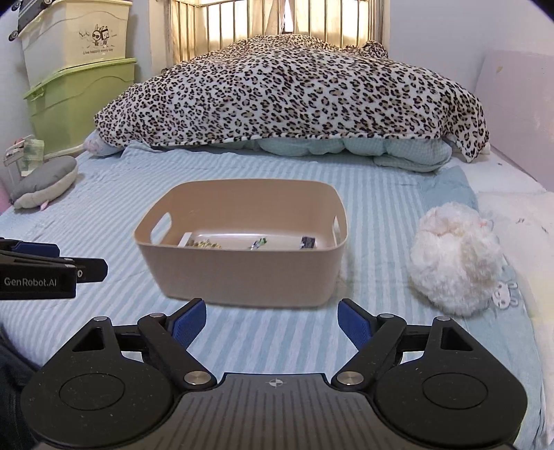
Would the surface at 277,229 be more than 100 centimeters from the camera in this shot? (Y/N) N
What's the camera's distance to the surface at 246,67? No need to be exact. The surface at 246,67 sits about 73 centimeters away.
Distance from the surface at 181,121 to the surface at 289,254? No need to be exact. Roughly 80 centimeters.
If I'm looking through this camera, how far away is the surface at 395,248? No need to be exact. 47 centimeters.
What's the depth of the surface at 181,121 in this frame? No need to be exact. About 84 centimeters.
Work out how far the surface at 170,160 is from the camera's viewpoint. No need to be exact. Somewhere near 84 centimeters.
